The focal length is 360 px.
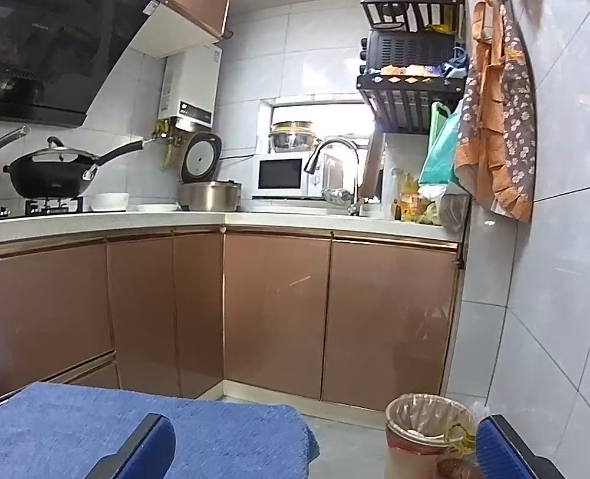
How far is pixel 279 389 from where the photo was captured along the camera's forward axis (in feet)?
4.588

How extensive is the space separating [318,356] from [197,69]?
5.244 ft

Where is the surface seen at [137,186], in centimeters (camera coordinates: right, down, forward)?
(-78.4, -29.3, 169.6)

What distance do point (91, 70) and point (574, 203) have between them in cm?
152.0

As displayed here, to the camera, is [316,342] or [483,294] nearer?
[483,294]

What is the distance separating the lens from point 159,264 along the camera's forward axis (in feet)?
3.662

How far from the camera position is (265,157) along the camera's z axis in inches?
77.92

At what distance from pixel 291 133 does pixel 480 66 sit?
48.29 inches

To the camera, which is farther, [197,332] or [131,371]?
[197,332]

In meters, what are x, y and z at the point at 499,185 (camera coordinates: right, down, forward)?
(0.519, -0.162, 0.830)

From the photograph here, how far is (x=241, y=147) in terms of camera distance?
80.53 inches

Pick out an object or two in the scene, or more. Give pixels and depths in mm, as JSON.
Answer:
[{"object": "lined bucket", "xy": [420, 447], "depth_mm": 768}]

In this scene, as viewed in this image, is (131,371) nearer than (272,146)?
Yes

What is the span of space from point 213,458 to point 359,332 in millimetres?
908

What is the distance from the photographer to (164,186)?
187.9 centimetres

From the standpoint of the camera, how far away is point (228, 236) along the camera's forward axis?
4.760 feet

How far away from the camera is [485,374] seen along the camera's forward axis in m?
0.941

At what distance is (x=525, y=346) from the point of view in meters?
0.675
